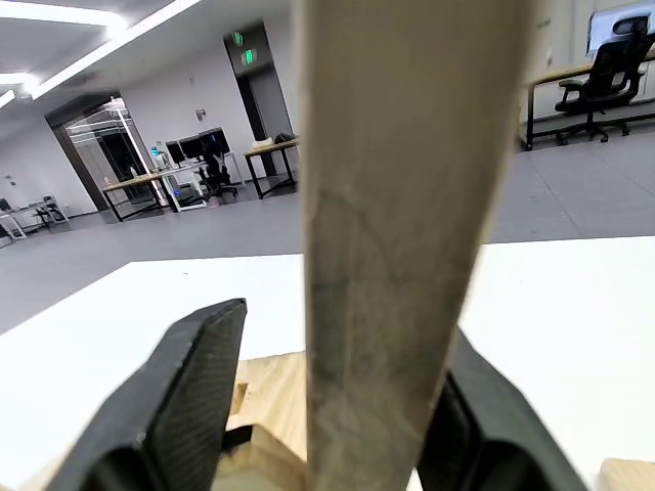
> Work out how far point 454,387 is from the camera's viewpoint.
The camera sees point 454,387 at a depth of 6.0 centimetres.
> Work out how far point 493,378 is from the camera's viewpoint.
The camera sees point 493,378 at a depth of 6.1 centimetres.
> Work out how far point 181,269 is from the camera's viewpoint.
The camera sees point 181,269 at a depth of 61.4 centimetres.
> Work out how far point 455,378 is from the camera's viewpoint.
The camera sees point 455,378 at a depth of 6.1 centimetres.
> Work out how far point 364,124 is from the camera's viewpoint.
The camera sees point 364,124 at a depth of 3.9 centimetres.
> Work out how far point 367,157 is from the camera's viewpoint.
The camera sees point 367,157 at a depth of 4.1 centimetres.
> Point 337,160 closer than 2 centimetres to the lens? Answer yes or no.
no
